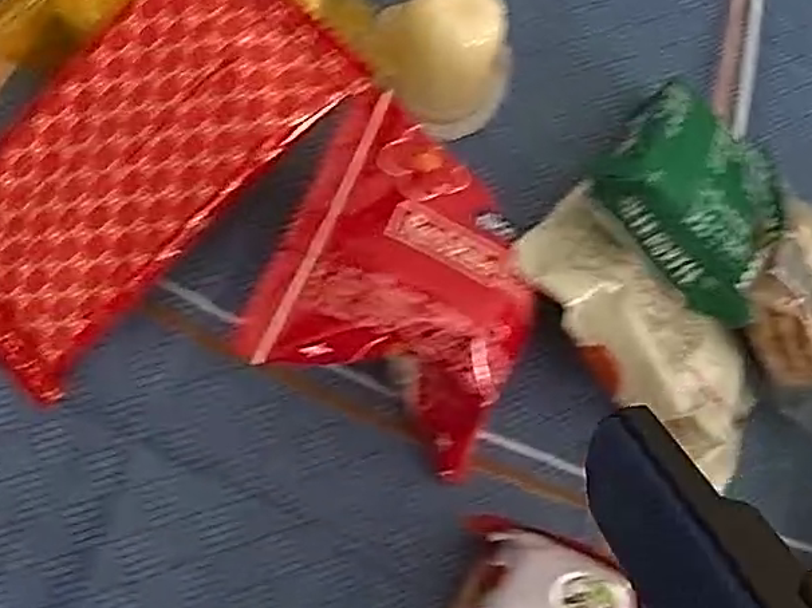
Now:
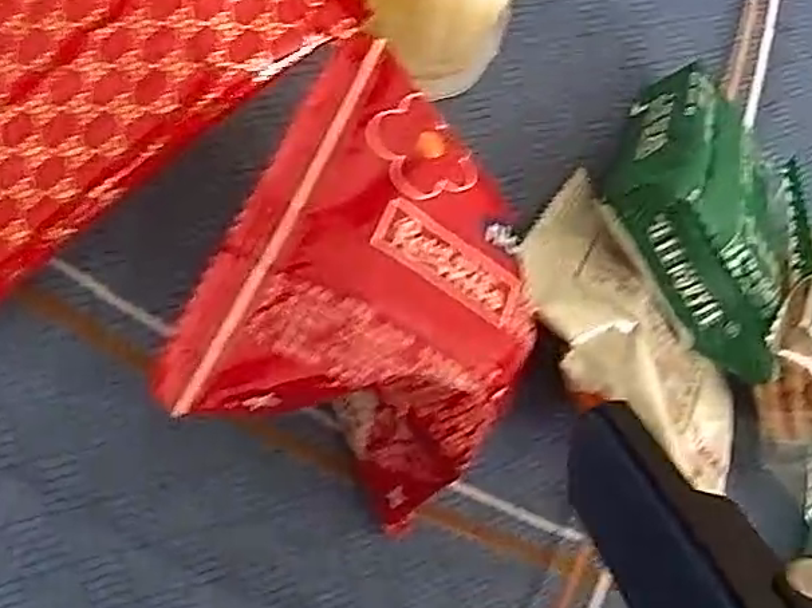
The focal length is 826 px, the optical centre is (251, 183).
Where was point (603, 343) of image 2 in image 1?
[594, 302]
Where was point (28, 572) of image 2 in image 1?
[157, 523]
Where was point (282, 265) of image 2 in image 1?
[324, 255]
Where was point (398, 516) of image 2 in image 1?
[450, 463]
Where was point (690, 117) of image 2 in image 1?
[659, 119]
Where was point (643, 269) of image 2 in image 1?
[631, 246]
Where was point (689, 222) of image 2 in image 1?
[656, 199]
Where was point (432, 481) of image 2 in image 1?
[465, 422]
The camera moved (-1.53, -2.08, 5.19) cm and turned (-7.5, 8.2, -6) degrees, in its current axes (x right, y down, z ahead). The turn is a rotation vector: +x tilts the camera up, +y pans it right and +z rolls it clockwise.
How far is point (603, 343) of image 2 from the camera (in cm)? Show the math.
Match in image 1: (594, 302)
Lens distortion: too large to triangulate
Estimated depth ≈ 15.0 cm
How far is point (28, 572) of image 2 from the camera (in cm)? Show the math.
Match in image 1: (157, 523)
Lens distortion: too large to triangulate
Estimated depth ≈ 14.3 cm
